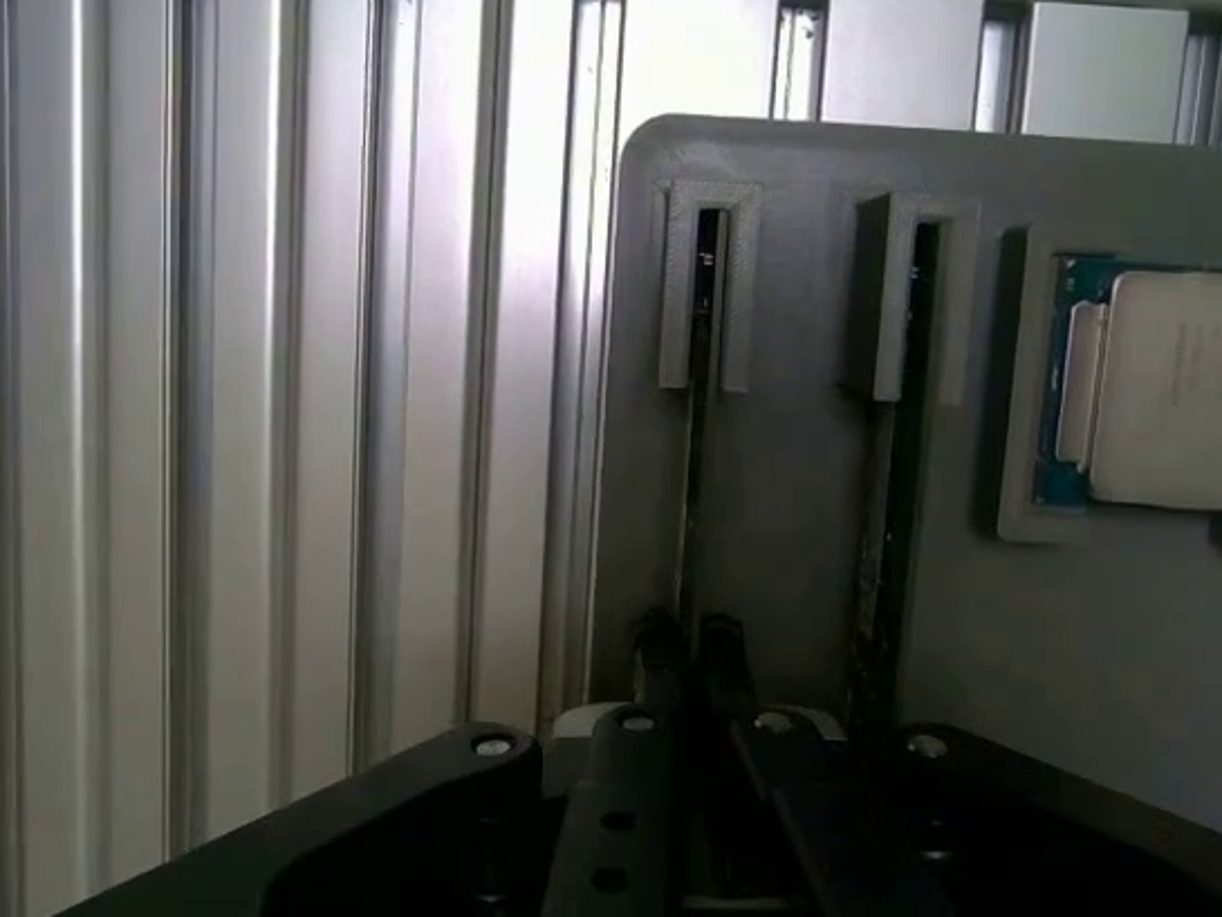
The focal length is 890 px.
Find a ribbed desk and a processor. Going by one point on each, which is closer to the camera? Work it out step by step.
Ribbed desk: pixel (234, 424), depth ≈ 18.6 cm
Processor: pixel (1198, 391), depth ≈ 15.5 cm
Compare the depths: 15.5 < 18.6
Closer to the camera: processor
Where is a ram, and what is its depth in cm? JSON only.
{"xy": [696, 480], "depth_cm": 17.2}
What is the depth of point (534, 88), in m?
0.178
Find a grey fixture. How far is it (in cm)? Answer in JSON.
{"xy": [794, 223], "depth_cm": 16.7}
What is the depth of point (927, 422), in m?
0.149
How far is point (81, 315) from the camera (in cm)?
18.4
